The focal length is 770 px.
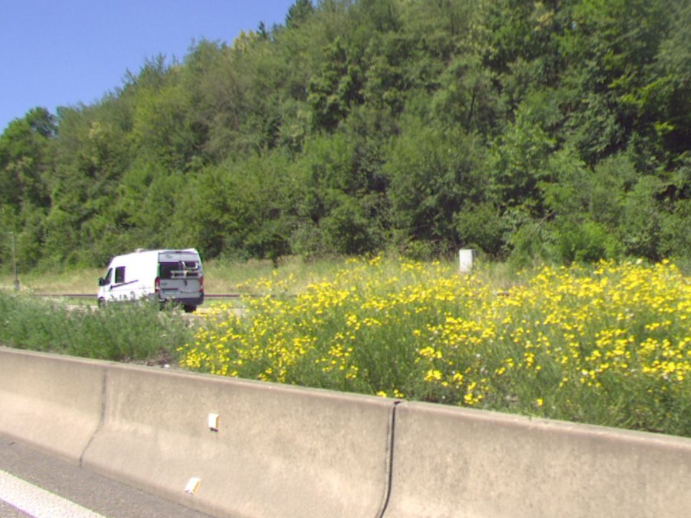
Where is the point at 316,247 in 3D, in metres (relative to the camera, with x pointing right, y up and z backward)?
(-1.69, 0.70, -49.65)

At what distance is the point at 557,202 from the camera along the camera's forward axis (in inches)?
1305

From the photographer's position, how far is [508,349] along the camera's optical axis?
4646mm

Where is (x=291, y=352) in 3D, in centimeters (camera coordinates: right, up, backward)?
(-34, -61, -523)

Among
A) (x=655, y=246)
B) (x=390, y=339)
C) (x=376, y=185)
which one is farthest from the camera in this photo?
(x=376, y=185)

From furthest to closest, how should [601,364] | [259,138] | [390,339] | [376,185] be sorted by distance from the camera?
[259,138] > [376,185] > [390,339] > [601,364]

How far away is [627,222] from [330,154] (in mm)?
22648

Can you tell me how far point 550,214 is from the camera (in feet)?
130

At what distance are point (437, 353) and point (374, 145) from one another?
42.7m

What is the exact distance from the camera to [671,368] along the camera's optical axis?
3.21 metres

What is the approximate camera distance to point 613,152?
3954 centimetres

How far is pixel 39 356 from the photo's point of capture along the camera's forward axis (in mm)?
9458

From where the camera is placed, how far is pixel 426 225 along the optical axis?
1721 inches

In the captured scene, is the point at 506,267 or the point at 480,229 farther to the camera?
the point at 480,229

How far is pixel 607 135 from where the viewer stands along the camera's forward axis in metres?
38.3

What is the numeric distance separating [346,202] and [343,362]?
4066 centimetres

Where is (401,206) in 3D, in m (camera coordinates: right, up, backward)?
(3.05, 2.73, -41.56)

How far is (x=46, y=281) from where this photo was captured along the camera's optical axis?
7549 cm

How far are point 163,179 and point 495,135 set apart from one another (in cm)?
3167

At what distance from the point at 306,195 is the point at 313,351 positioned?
149 ft

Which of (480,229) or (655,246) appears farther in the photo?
(480,229)

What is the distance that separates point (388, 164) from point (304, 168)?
36.4 feet
